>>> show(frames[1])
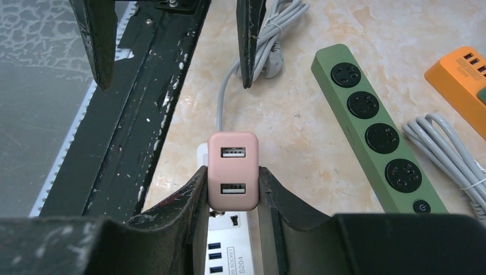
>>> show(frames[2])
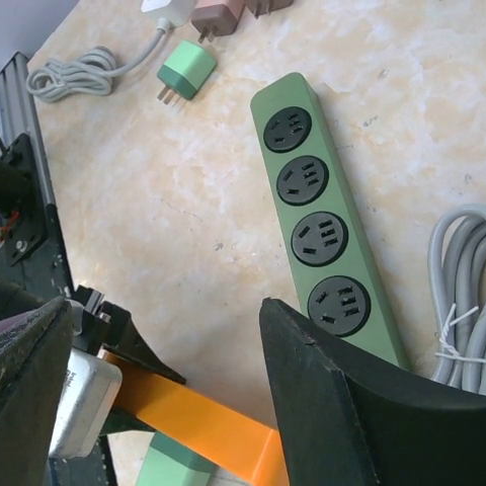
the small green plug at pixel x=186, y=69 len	63 mm.
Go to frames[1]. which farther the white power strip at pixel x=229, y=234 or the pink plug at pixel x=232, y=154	The white power strip.
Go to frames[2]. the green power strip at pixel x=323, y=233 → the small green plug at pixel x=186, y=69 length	225 mm.
